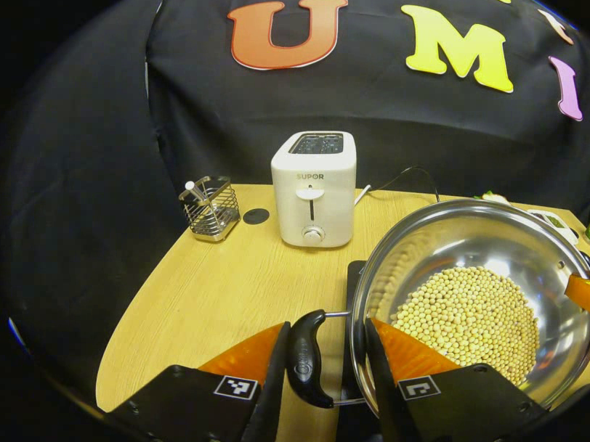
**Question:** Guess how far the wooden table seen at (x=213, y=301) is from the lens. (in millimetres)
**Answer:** Approx. 280 mm.

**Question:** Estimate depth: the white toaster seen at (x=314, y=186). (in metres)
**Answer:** Approx. 0.287 m.

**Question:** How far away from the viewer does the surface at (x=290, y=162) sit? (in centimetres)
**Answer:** Approx. 28.5 cm.

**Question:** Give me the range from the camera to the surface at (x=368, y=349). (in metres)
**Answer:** Approx. 0.102 m.

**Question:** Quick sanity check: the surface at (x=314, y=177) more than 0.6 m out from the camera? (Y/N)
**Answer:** N.

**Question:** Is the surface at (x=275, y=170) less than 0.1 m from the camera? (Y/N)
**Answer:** N.

